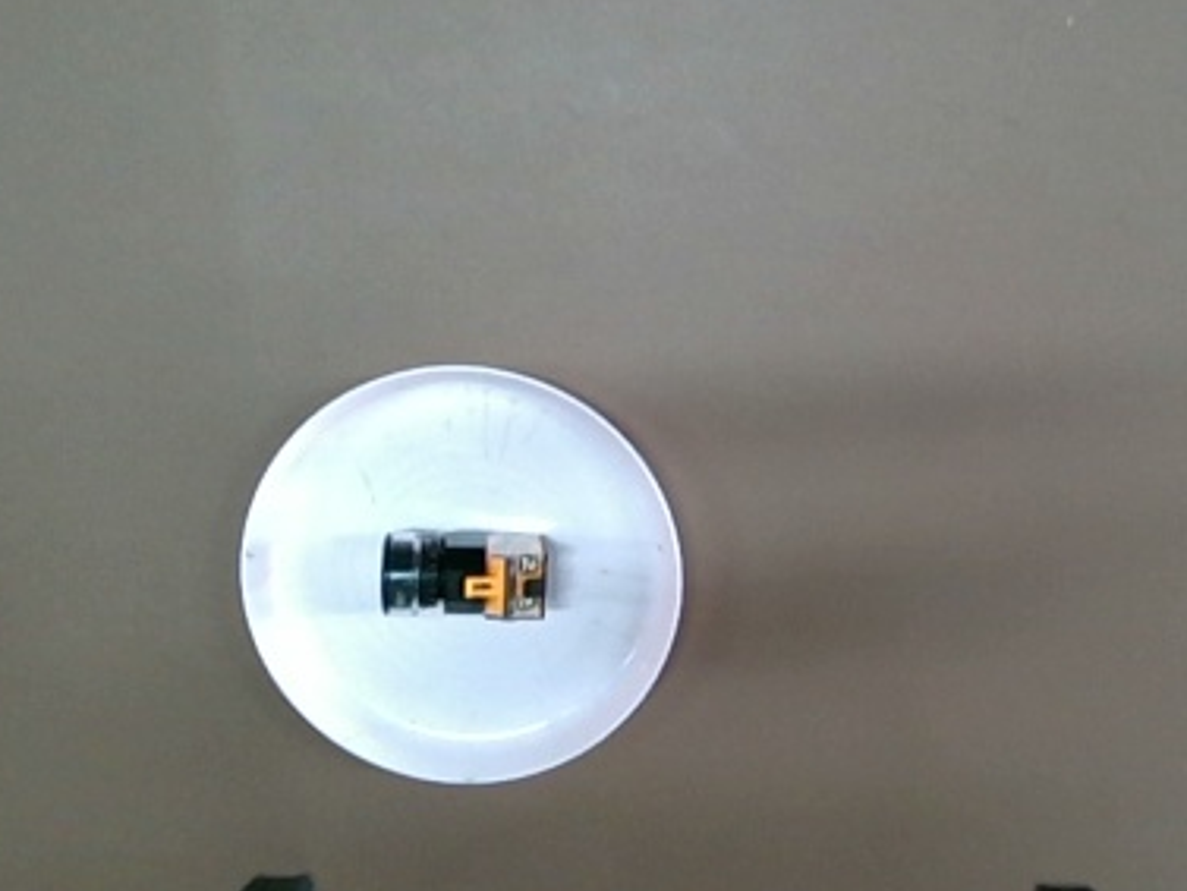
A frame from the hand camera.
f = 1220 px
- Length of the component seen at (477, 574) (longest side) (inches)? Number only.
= 2.6
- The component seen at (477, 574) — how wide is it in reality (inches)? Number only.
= 1.3
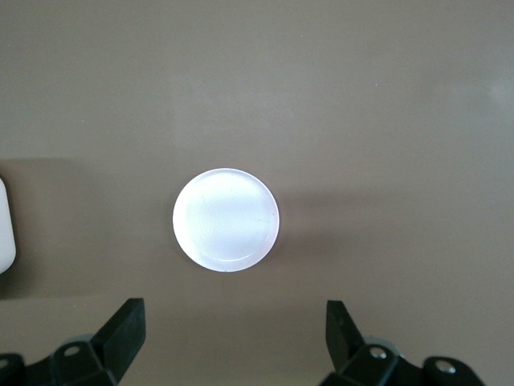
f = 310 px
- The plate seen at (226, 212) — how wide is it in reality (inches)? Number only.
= 7.3
